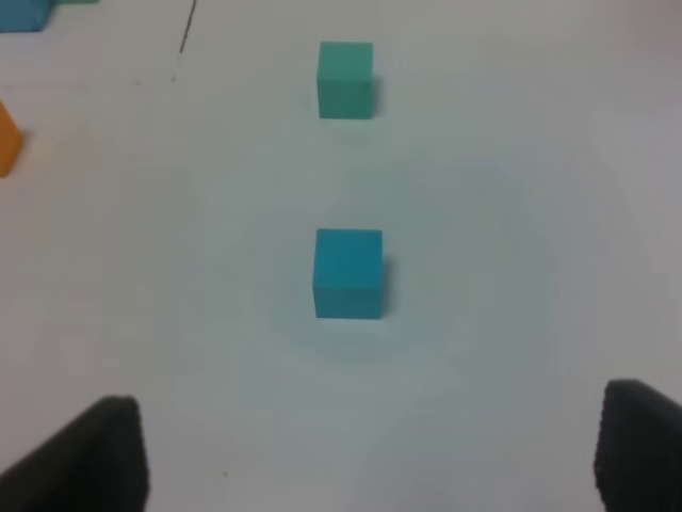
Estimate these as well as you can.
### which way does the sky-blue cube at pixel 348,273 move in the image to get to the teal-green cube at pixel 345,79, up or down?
up

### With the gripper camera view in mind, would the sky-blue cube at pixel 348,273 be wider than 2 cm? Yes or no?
yes

